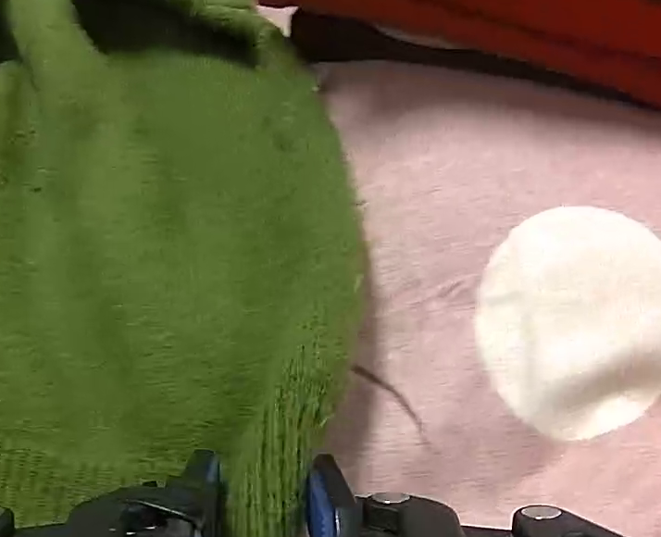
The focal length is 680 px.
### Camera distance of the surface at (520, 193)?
around 20.0 cm

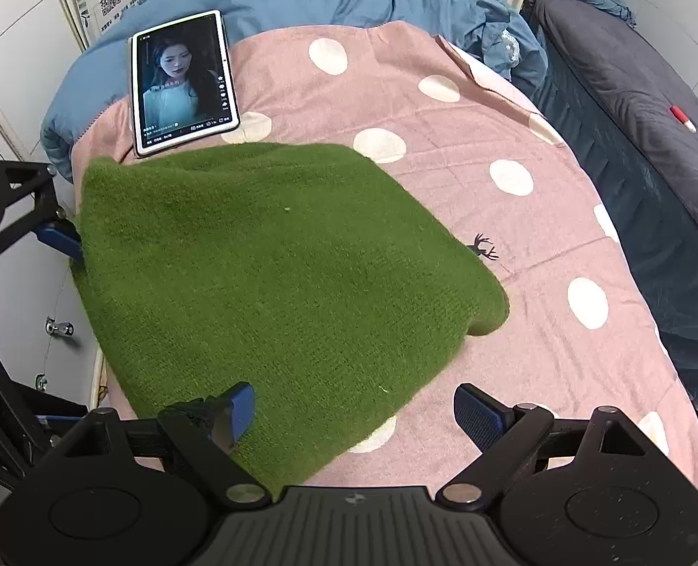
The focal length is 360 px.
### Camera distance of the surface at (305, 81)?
around 54.1 cm

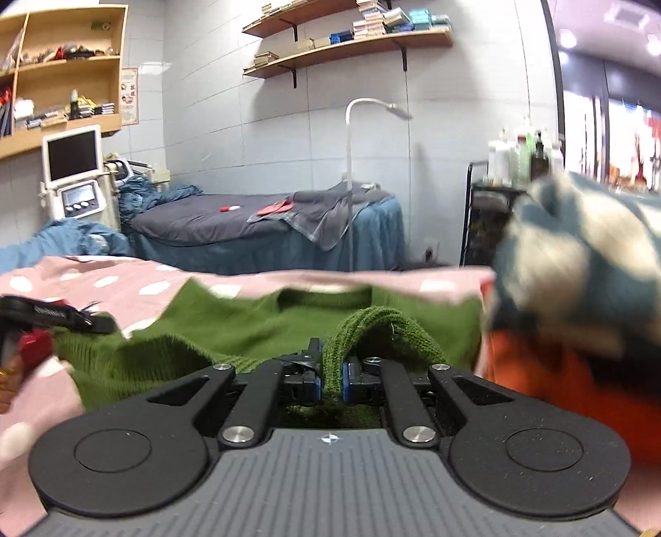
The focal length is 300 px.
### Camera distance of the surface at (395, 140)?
around 140.4 cm

